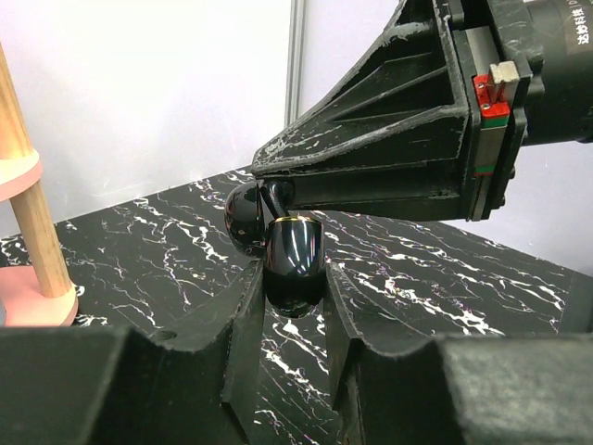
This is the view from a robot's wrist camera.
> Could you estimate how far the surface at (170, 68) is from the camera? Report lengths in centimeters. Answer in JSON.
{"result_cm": 67}
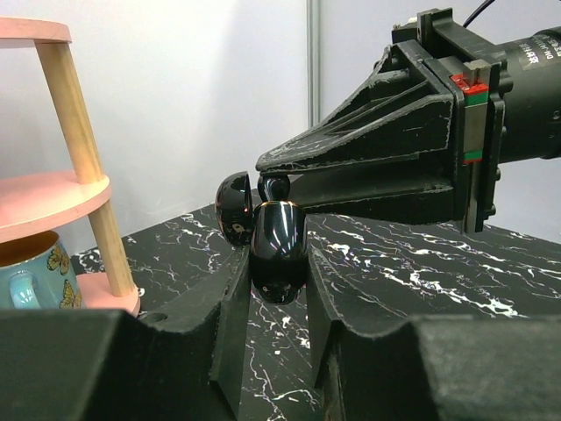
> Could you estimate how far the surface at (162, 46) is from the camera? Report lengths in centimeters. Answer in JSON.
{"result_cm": 65}
